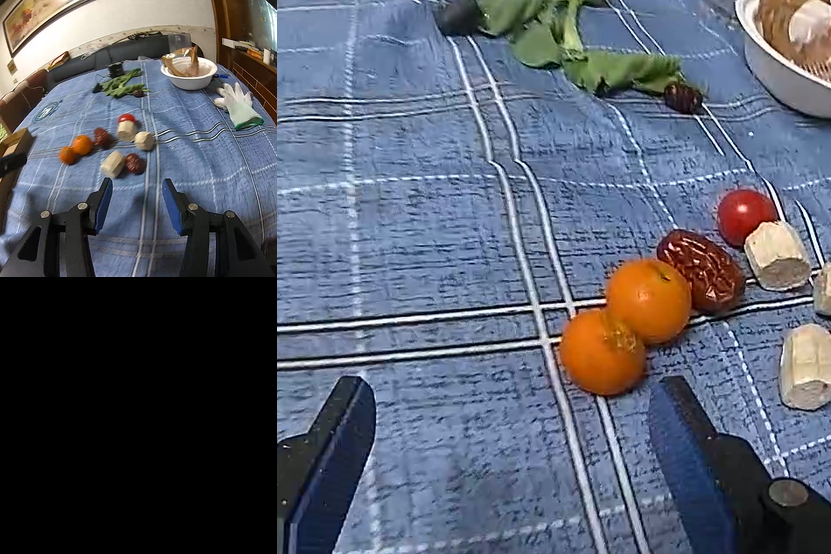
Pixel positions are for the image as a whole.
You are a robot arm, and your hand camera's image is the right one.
How long would a straight line from the white bowl @ [814, 66] to pixel [511, 299] be? Give it in inches.
Answer: approximately 12.7 inches
How long would a straight line from the red date @ [700, 260] to the tomato @ [746, 205] be? Give it in inches.
Answer: approximately 2.1 inches
How long would a straight line from pixel [624, 329] to pixel [718, 91] be? Give it in inches.
Answer: approximately 10.3 inches
How long would a straight line from pixel [760, 44] to pixel [633, 281] be? Give it in inches.
Answer: approximately 10.1 inches
